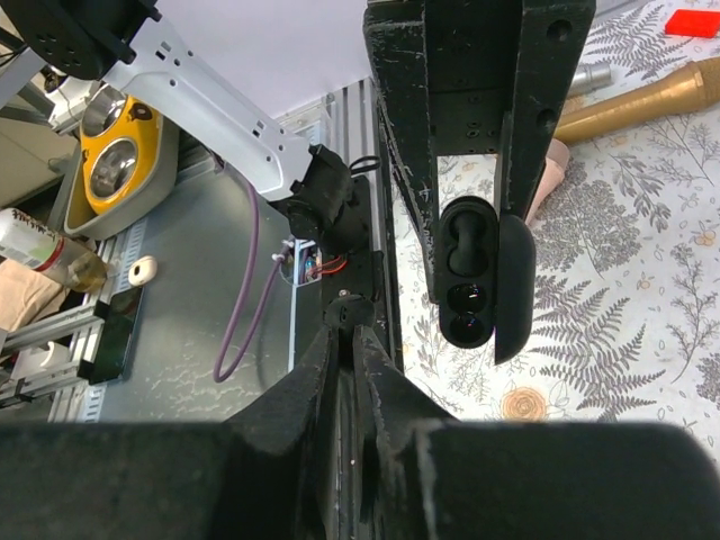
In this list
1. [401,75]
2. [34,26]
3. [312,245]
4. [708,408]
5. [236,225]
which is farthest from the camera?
[236,225]

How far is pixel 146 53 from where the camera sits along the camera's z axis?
0.398 metres

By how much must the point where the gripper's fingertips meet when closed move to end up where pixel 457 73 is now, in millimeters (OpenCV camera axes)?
(43, -100, 49)

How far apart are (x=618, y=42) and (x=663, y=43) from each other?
0.049 metres

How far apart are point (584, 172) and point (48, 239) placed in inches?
31.40

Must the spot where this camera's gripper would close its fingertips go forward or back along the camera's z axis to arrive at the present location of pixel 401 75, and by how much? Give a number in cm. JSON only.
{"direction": "forward", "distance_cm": 2.8}

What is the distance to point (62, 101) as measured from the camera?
1240 millimetres

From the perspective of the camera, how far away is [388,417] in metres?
0.077

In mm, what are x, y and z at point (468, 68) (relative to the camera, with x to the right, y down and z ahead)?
(43, -80, 195)

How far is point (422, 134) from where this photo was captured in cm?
19.1

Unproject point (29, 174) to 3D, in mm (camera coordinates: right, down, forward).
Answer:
(-1923, -553, 2774)

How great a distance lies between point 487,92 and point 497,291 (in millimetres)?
85

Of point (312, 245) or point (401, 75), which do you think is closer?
point (401, 75)

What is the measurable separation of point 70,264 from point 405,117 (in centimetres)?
81.9

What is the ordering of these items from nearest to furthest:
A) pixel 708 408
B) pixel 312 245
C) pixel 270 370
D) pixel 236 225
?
pixel 708 408 < pixel 270 370 < pixel 312 245 < pixel 236 225

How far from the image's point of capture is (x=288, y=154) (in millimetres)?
493

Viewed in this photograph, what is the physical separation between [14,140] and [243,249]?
101.88 inches

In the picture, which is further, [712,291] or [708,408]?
[712,291]

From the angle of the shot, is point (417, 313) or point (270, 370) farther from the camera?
point (270, 370)

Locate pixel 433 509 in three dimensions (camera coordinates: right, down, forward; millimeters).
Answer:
(5, 15, 30)

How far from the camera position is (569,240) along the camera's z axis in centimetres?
50.3

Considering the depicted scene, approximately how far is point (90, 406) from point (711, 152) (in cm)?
85.2

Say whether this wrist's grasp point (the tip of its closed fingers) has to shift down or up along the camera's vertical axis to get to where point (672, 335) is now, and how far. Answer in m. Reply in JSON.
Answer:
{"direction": "down", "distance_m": 0.037}

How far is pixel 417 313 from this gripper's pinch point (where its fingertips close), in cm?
40.1

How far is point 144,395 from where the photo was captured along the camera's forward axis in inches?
26.69

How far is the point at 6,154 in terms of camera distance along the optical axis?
2.614m

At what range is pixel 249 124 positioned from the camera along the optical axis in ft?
1.520
